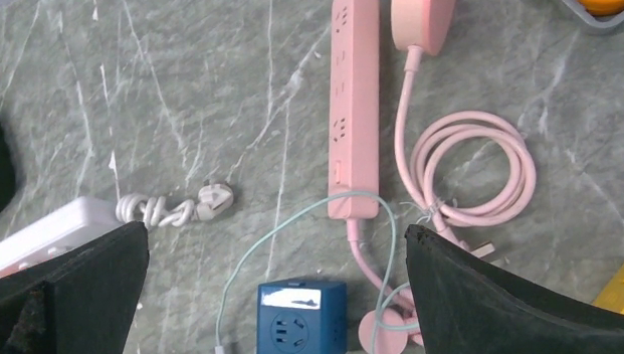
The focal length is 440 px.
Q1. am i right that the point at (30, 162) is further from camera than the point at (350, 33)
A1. yep

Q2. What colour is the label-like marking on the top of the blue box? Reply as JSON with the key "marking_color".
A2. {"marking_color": "white"}

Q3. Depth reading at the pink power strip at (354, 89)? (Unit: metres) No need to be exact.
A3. 0.35 m

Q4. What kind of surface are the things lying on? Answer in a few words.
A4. A grey marble-look surface

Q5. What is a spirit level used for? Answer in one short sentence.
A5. A spirit level is used to check whether a surface is perfectly horizontal or vertical.

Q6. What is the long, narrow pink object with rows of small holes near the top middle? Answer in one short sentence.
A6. It is a power strip.

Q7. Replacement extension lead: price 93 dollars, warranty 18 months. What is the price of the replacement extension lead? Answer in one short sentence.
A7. The replacement extension lead costs 93 dollars.

